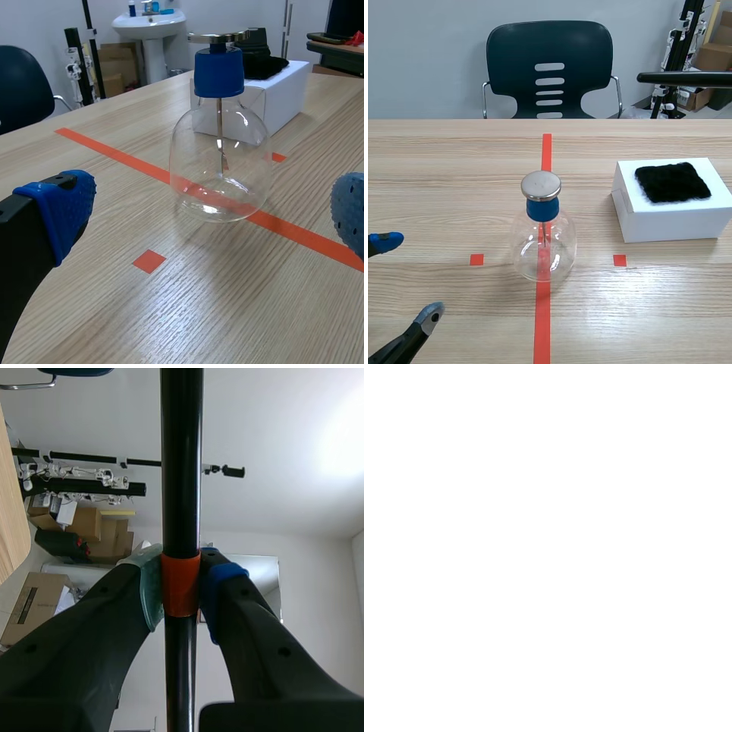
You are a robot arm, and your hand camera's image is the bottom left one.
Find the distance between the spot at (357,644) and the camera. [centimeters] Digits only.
203.9
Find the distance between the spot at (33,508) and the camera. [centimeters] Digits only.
179.9
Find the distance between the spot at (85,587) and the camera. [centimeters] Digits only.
203.6
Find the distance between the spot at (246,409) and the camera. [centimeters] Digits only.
128.1
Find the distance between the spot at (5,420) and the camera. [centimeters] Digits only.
146.9
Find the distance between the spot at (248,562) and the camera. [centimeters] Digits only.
230.9
